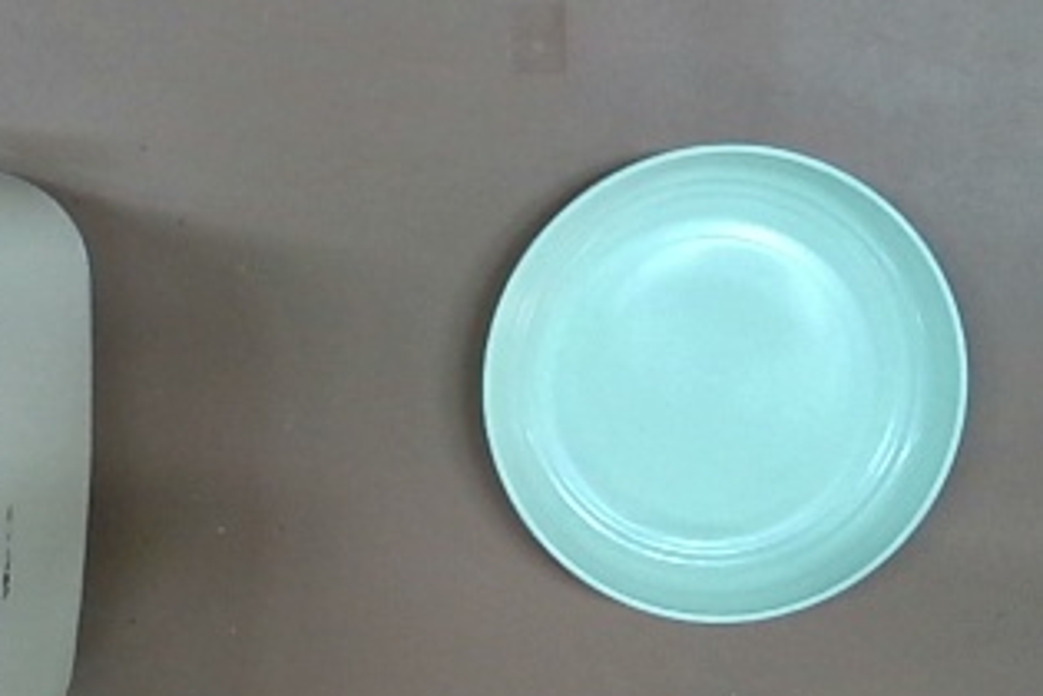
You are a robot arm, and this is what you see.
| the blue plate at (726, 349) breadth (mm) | 199 |
